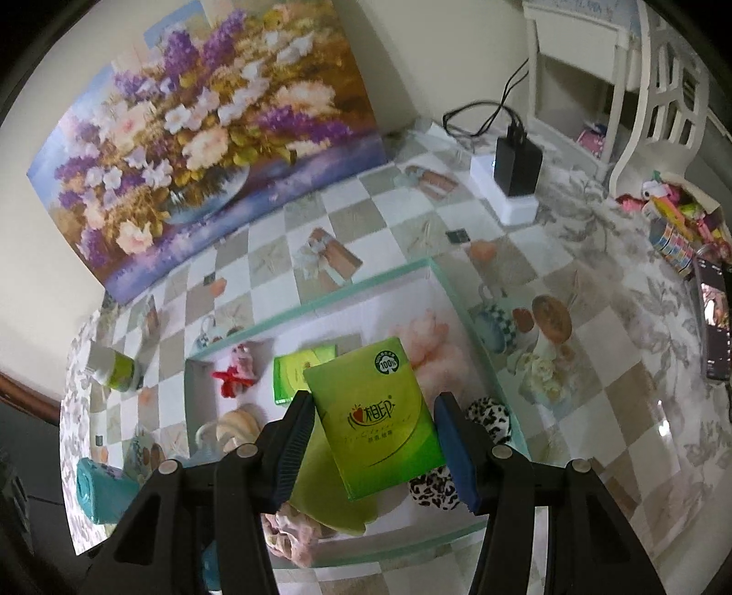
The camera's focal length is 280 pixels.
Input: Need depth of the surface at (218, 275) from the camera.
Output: 36.3 centimeters
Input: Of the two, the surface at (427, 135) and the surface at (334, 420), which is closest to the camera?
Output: The surface at (334, 420)
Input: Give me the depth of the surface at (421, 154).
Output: 38.3 centimeters
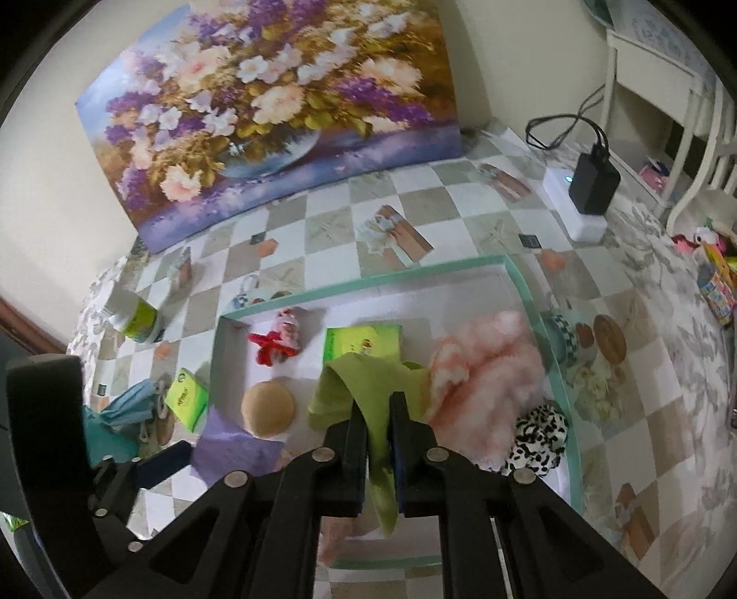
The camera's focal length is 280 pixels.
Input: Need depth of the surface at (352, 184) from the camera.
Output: 37.3 centimeters
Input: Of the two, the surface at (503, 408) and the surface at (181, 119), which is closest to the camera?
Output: The surface at (503, 408)
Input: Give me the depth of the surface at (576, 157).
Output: 33.8 centimeters
